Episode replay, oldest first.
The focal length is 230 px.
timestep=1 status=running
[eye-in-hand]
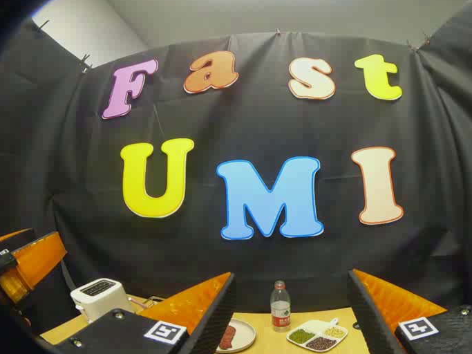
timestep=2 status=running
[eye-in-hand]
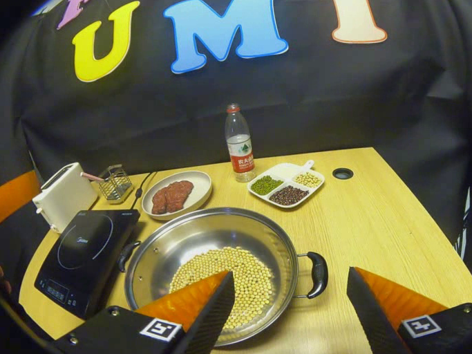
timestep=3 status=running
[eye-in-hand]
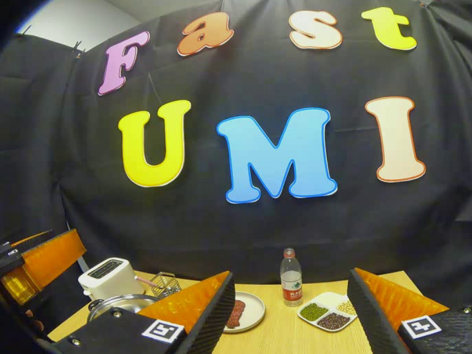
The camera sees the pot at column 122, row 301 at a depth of 45.1cm.
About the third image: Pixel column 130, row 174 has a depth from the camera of 77.5cm.
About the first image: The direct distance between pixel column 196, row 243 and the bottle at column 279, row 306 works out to 37.3cm.
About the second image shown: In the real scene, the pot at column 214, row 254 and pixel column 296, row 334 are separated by 21.9cm, point to point.
